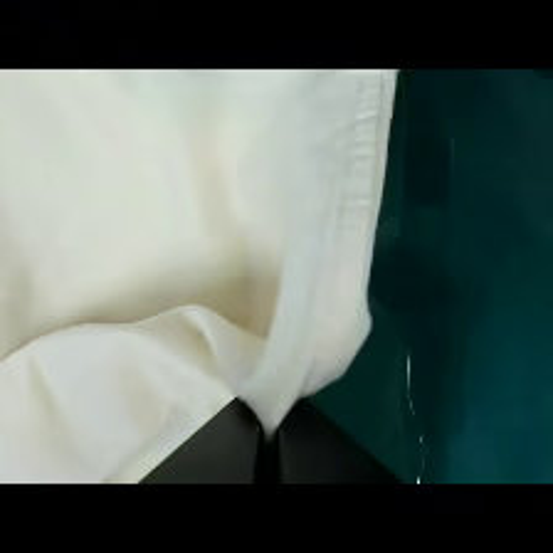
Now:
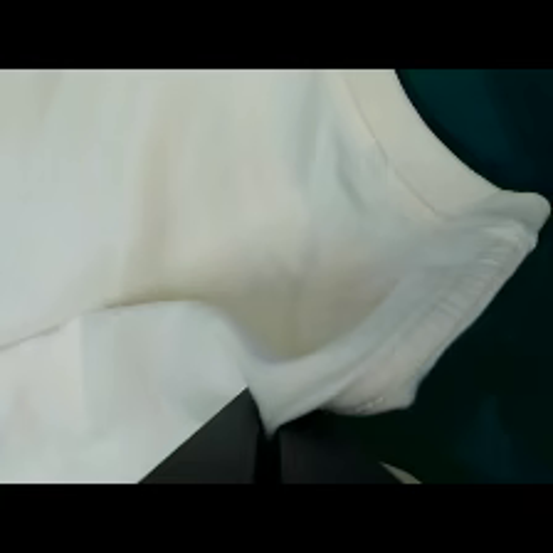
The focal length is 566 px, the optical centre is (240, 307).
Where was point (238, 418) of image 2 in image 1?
on the gripper
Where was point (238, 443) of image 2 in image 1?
on the gripper
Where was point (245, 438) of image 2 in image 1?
on the gripper
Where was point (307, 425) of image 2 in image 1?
on the gripper
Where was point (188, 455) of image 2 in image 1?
on the gripper
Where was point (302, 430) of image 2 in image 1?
on the gripper
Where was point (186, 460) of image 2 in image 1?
on the gripper
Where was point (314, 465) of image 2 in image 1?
on the gripper
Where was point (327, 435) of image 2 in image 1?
on the gripper
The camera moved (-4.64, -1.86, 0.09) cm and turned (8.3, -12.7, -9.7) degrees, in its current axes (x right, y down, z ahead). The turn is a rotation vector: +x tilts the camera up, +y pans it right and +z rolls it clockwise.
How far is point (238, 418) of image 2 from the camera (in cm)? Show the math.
Same point in image 1: it moves with the camera, so can't triangulate
Estimated depth ≈ 13.5 cm
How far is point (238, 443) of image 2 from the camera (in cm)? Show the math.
Same point in image 1: it moves with the camera, so can't triangulate
Estimated depth ≈ 12.1 cm
